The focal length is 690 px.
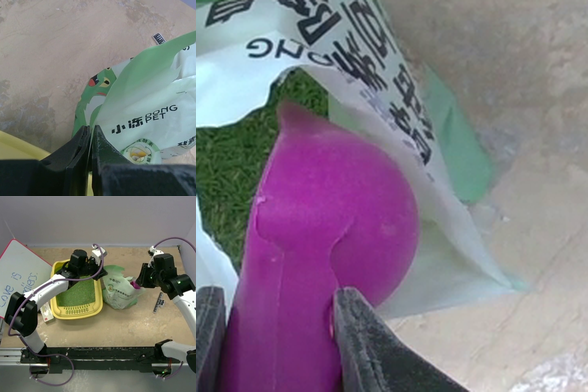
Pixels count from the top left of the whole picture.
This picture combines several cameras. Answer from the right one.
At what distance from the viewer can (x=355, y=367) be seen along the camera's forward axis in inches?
3.88

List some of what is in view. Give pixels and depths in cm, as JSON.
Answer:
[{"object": "purple scoop", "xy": [333, 211], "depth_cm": 17.8}]

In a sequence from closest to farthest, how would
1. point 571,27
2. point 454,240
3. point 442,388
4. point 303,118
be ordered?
1. point 442,388
2. point 303,118
3. point 454,240
4. point 571,27

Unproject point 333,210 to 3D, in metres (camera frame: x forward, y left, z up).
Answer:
(0.179, 0.016, -0.004)

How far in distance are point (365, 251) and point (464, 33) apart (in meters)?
0.23

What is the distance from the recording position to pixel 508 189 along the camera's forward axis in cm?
38.9

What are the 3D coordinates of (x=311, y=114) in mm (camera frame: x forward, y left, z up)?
(210, 25, 25)

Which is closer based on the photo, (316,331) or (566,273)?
(316,331)

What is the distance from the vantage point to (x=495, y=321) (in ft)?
1.29

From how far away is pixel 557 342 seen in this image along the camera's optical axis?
1.281 feet

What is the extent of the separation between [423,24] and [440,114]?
0.233ft

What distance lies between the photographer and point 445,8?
15.27 inches

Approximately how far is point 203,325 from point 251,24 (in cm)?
10.5

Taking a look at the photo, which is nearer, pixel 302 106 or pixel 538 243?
pixel 302 106

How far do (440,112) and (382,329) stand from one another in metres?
0.24

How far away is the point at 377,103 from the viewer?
22.4 centimetres

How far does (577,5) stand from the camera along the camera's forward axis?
380 mm

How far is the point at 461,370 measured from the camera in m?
0.40
